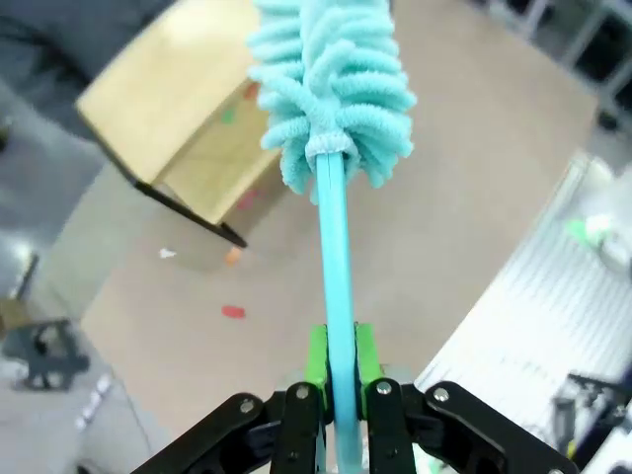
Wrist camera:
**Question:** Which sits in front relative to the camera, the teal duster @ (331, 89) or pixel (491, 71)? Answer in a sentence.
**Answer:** The teal duster @ (331, 89) sits closer.

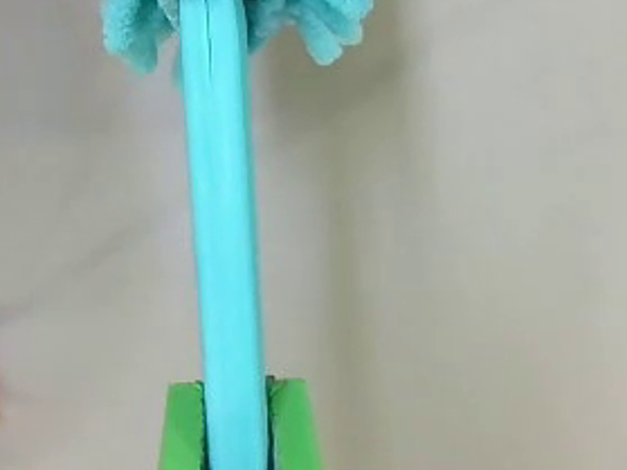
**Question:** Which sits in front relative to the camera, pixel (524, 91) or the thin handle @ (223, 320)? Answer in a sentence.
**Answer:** The thin handle @ (223, 320) sits closer.

